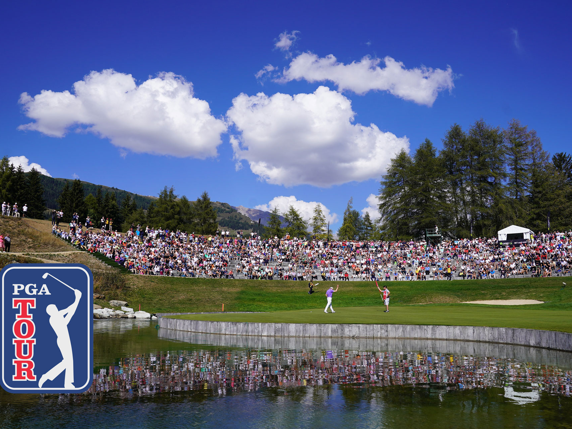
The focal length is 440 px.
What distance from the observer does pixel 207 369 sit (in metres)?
12.1

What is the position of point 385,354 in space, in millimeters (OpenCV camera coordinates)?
(3402, 4759, 14951)

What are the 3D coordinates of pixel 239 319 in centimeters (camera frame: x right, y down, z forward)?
(-240, 543, 2271)

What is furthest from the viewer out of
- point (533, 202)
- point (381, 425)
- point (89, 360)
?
point (533, 202)

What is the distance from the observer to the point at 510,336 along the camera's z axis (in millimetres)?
16991

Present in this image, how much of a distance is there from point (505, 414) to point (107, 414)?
280 inches

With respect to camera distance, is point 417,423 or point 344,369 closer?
point 417,423

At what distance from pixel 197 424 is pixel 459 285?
3776 centimetres

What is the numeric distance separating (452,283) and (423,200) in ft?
111

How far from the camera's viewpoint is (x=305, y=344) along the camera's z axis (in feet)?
57.4

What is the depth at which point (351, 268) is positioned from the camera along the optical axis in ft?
155

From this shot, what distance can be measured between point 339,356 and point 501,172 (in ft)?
218

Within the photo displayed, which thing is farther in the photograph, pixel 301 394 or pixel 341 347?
pixel 341 347

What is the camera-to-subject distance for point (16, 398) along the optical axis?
357 inches

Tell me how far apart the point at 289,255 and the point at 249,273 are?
668cm

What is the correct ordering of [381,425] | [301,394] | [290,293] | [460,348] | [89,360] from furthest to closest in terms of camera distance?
[290,293] → [460,348] → [301,394] → [381,425] → [89,360]

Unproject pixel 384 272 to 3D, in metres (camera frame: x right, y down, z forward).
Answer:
(10.52, 6.16, 46.72)

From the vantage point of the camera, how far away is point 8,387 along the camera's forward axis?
4.05 m

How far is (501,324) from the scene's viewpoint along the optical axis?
19.0 metres

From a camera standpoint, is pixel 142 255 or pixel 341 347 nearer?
pixel 341 347

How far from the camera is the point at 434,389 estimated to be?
983 cm

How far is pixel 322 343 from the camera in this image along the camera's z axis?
17839 millimetres

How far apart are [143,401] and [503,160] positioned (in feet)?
245
